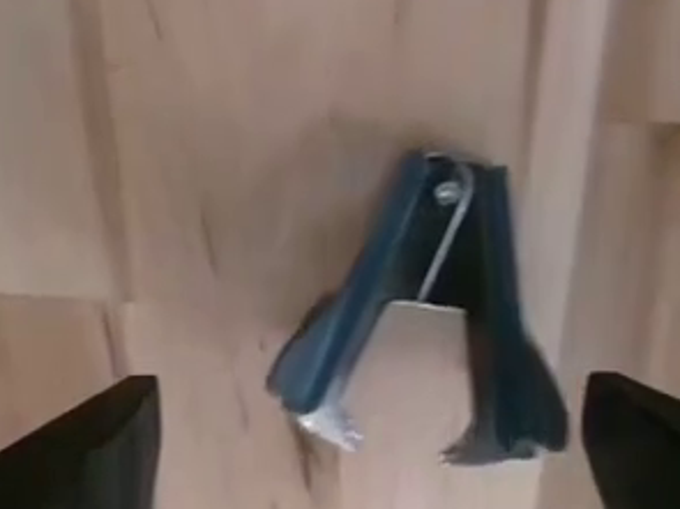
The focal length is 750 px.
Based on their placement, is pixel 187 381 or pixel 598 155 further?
pixel 187 381

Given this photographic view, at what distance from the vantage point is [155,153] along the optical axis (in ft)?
0.478

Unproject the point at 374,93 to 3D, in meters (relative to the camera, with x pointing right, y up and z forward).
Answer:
(0.006, 0.029, 0.137)

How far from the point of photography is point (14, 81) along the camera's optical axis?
0.470 ft

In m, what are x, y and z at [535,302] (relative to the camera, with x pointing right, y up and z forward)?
(0.038, -0.010, 0.150)

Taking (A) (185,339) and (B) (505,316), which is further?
(A) (185,339)

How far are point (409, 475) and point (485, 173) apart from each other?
0.074 meters

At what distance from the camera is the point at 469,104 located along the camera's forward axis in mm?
136

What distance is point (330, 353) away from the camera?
0.447 feet

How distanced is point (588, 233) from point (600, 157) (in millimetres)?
15

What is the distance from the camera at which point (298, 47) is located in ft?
0.442

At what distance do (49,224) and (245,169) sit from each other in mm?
45

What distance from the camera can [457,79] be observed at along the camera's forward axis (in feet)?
0.441

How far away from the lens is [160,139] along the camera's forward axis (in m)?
0.145

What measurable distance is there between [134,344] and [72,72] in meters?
0.060

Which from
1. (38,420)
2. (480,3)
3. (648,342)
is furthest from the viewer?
(38,420)

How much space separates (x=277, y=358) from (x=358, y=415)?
0.072 ft

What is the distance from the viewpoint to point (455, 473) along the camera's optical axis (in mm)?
168

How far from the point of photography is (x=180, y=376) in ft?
0.547

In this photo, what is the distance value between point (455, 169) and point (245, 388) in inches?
2.70

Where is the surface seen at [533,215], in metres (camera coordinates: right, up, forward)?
(0.036, 0.007, 0.143)

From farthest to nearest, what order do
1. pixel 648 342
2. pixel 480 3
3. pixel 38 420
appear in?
pixel 38 420 > pixel 648 342 > pixel 480 3

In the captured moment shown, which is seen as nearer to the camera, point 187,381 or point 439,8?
point 439,8
